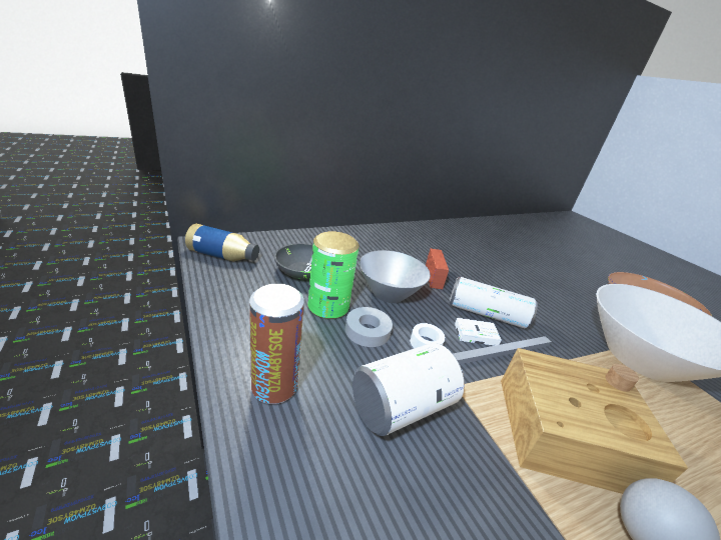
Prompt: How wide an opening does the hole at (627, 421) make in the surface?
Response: 4.4cm

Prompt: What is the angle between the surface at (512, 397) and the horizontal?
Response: 90 degrees

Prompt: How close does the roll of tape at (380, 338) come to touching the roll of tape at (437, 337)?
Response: 3.1cm

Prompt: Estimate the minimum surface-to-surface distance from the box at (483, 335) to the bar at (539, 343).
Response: 0.5cm

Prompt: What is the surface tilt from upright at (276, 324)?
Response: 0 degrees

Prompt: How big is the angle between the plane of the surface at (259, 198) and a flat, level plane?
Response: 90 degrees

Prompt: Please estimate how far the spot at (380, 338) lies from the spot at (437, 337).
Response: 9.2cm

